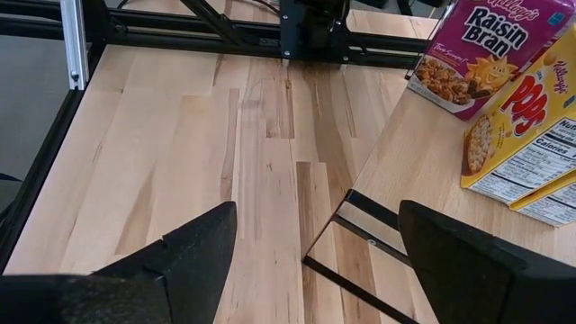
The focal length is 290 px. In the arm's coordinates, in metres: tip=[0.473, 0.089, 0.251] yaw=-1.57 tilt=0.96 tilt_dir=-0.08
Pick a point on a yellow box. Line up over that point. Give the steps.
Yellow box: at (520, 136)
Spot straight below the gripper: (275, 310)
Error right in the image ~ 0.155 m
Error up in the image ~ 0.085 m
Image right, in the arm's axes = (cos(yaw), sin(yaw)) = (cos(-1.57), sin(-1.57)) = (0.001, -1.000)
Image up, in the arm's axes = (-sin(yaw), cos(yaw)) = (1.000, 0.001)
Move = error right * image right + error up * image up = 0.155 * (0.001, -1.000) + 0.085 * (1.000, 0.001) = (0.085, -0.155) m
Goal = tip + move = (0.473, 0.089) + (0.085, -0.155) = (0.558, -0.066) m
Distance to move = sqrt(0.085**2 + (-0.155)**2) = 0.177 m
Lined up to begin with (within 0.02 m)? 0.177 >= 0.02, so no
